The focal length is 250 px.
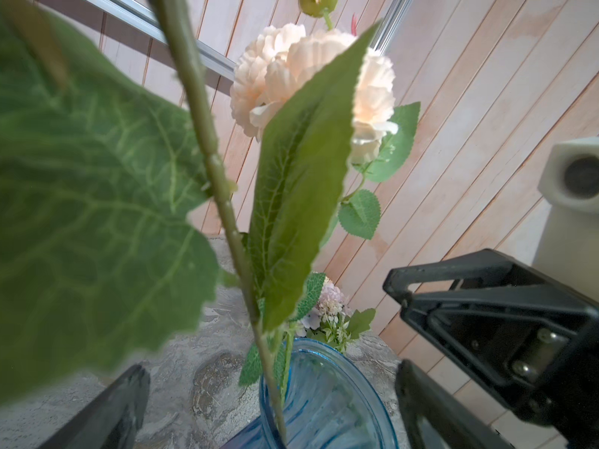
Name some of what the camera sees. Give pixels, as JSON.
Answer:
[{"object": "sunflower stem", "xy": [229, 217]}]

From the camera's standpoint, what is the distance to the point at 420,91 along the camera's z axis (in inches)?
28.44

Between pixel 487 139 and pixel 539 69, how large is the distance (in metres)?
0.143

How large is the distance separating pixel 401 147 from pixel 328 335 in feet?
1.040

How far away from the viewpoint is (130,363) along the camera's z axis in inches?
12.31

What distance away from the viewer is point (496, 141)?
0.643 metres

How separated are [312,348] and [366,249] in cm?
63.3

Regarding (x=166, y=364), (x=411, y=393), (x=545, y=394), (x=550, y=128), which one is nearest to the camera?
(x=411, y=393)

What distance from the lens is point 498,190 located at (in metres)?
0.643

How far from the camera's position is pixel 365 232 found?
192 millimetres

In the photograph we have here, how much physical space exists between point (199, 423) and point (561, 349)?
359 millimetres

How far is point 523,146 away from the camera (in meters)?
0.619

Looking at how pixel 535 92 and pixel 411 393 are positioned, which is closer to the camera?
pixel 411 393

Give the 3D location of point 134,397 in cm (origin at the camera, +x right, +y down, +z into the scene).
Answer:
(-5.5, 5.4, 7.6)

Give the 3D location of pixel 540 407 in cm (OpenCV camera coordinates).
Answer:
(12.7, 9.1, 14.7)

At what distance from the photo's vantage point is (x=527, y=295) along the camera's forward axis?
5.79 inches

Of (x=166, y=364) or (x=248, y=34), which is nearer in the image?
(x=166, y=364)

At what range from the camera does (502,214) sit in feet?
2.097
